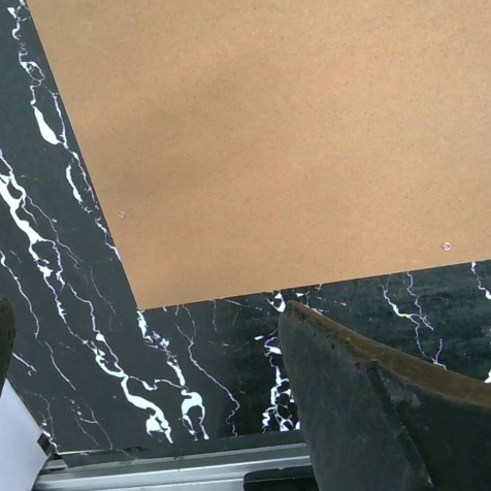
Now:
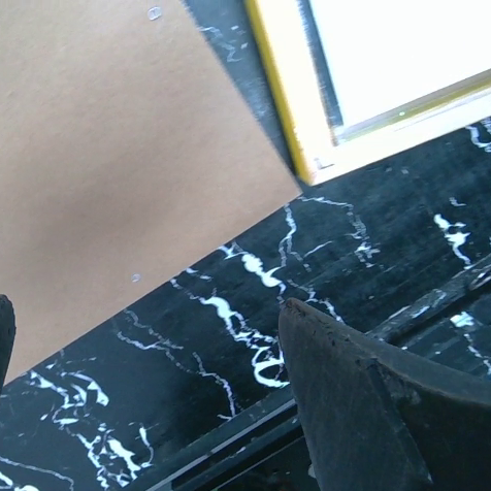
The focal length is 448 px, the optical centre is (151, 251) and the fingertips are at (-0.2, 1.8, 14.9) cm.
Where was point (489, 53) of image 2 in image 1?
out of view
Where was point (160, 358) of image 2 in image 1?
[406, 330]
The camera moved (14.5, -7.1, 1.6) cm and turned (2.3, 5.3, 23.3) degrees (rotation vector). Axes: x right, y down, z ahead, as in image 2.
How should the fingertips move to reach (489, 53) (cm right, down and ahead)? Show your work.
Same point in image 1: out of view, so can't triangulate
Depth ≈ 19.3 cm
Right of the camera ≈ 14.8 cm
Down from the camera ≈ -8.7 cm
From the fingertips = (right, down, depth) − fingertips = (14.8, -8.7, 19.3) − (-0.2, 1.8, 14.9) = (15.0, -10.5, 4.4) cm
Is that point where the fingertips would close? no
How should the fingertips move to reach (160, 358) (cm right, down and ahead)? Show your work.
Same point in image 1: (406, 330)
Lens distortion: small
Without the rotation = (406, 330) rotated by (-2.3, -5.3, -23.3) degrees = (369, 249)
Parallax in x = 369 − 160 = 209 px
Pixels from centre = 369 − 151 = 218 px
Depth = (focal length × move right − pixels from centre × move ahead) / parallax = (448 × 14.5 − 218 × 1.6) / 209 = (6496 − 348.8) / 209 = 6147.2 / 209 = 29.4 cm
Right of the camera = (x − centre x) × depth / focal length = (160 − 151) × 29.4 / 448 = 0.6 cm
Down from the camera = (y − centre y) × depth / focal length = (358 − 251) × 29.4 / 448 = 7.0 cm
From the fingertips = (right, down, depth) − fingertips = (0.6, 7.0, 29.4) − (-0.2, 1.8, 14.9) = (0.8, 5.2, 14.5) cm
Is that point where the fingertips would close? no
